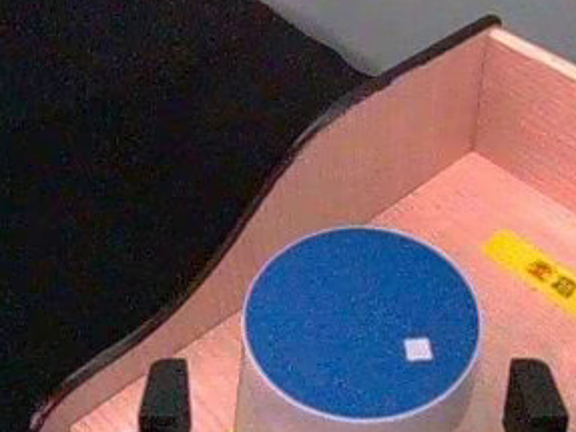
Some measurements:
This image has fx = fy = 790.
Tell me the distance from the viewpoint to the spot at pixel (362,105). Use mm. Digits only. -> 237
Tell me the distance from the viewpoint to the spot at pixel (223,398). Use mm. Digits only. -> 231
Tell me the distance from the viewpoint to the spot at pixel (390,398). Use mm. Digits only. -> 156
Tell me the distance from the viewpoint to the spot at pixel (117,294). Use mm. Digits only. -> 370
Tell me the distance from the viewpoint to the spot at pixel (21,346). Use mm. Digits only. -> 352
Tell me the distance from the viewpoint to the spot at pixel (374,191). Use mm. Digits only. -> 268
